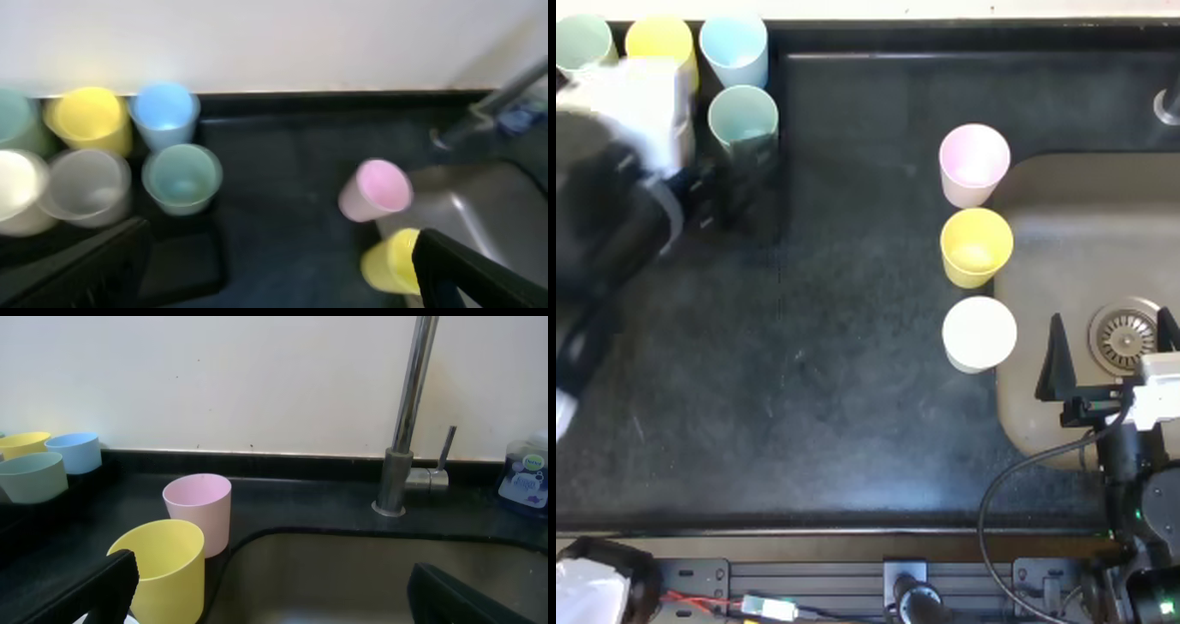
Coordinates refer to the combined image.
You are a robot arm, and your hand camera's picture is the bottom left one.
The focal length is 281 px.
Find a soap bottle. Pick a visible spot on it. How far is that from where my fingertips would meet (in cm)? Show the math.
Where the fingertips would meet: at (273, 571), depth ≈ 9.7 cm
Soap bottle: at (524, 478), depth ≈ 40.7 cm
Ahead = object depth − fingertip depth = 40.7 − 9.7 = 31.0 cm
Right of the fingertips ≈ 36.8 cm
Down from the fingertips ≈ -2.5 cm
Total distance = √(ahead² + right² + down²) = √(31.0² + 36.8² + (-2.5)²) = 48.2 cm
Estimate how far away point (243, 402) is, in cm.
47.2
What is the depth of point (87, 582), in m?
0.075
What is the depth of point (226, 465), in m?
0.508
